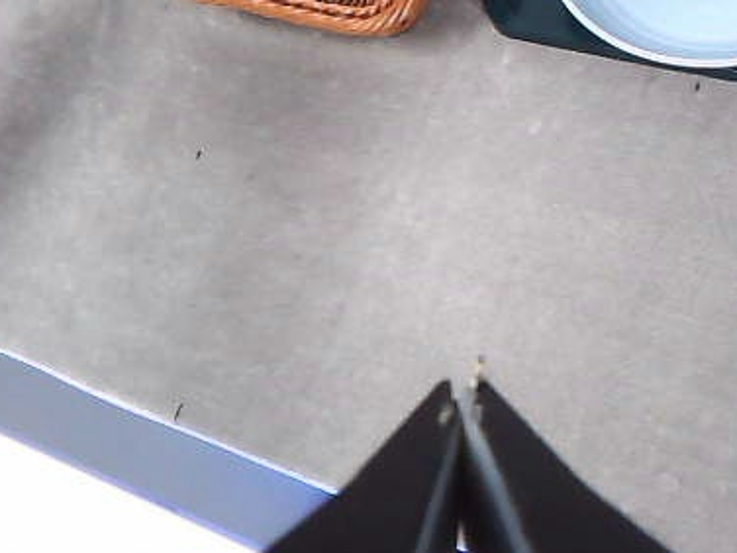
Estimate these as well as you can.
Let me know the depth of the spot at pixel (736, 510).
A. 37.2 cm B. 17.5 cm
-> A
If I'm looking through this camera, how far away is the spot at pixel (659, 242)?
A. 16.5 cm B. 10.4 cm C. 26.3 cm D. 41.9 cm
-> D
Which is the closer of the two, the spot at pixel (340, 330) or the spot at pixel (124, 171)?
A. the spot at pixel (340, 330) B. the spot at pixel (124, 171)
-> A
